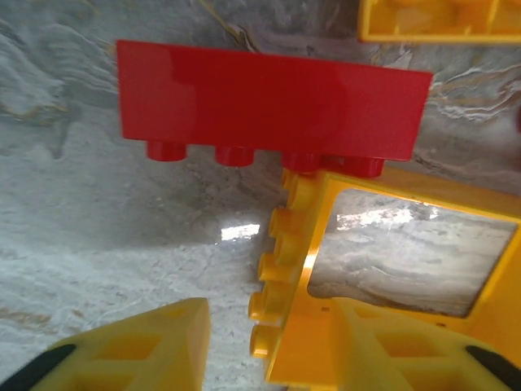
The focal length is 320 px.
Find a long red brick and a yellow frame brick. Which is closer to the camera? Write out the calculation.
Long red brick: pixel (269, 102), depth ≈ 6.5 cm
Yellow frame brick: pixel (407, 261), depth ≈ 12.0 cm
Comparison: 6.5 < 12.0
Answer: long red brick
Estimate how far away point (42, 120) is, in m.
0.09
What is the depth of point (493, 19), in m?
0.07
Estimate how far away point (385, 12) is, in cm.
6.8
